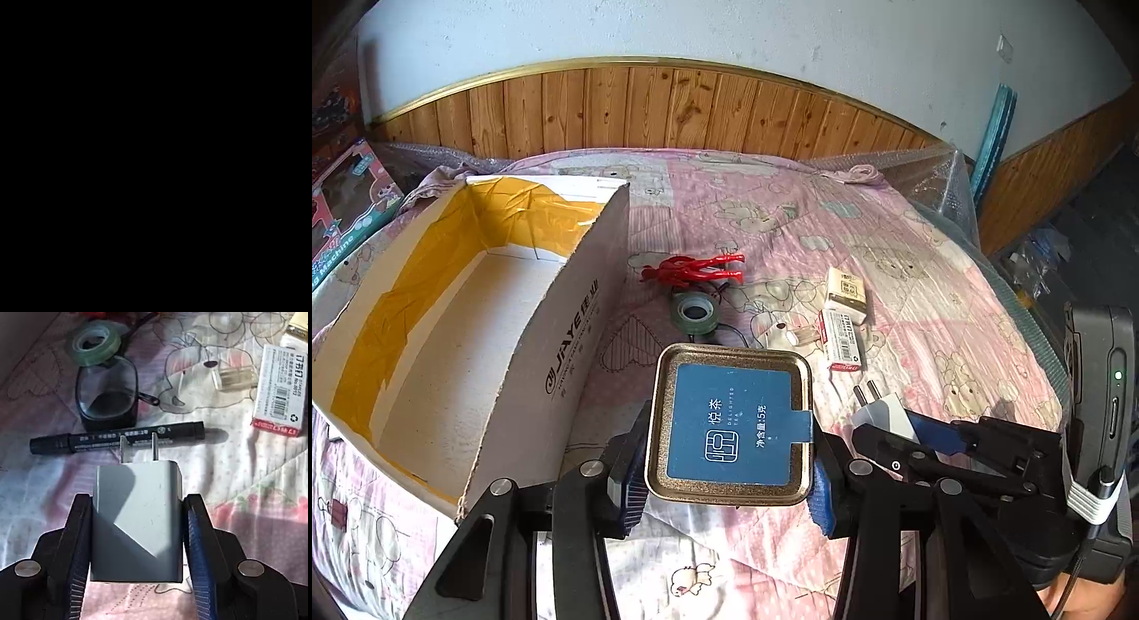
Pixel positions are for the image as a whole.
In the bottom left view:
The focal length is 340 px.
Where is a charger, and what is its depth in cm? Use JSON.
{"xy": [136, 519], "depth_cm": 10.7}
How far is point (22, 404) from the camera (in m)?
0.299
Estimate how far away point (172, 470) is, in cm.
11.5
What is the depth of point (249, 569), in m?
0.077
